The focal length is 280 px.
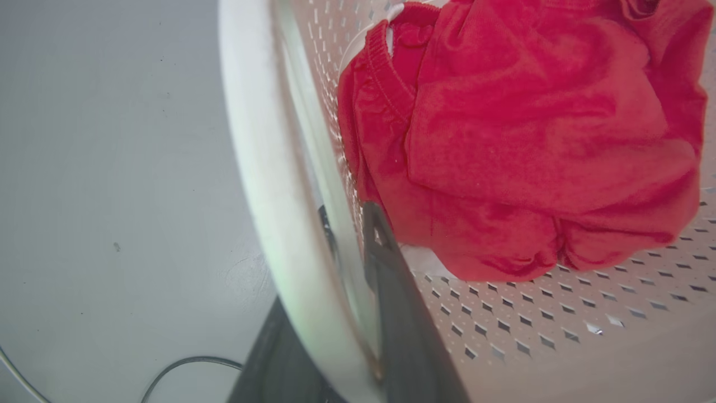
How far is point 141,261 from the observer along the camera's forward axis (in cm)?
31.6

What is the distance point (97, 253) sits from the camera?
1.041ft

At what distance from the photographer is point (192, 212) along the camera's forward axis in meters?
0.312

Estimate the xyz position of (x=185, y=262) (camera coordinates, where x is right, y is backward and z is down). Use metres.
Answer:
(-0.198, -0.315, 0.082)

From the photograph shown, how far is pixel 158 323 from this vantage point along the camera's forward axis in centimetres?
31.7

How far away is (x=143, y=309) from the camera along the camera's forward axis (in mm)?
318

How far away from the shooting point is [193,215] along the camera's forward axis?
1.025 feet

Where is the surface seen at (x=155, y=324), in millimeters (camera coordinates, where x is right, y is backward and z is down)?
(-239, -318, 159)

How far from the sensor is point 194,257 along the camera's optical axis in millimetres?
314

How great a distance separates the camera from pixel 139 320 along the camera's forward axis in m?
0.318

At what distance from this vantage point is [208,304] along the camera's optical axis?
1.034 feet
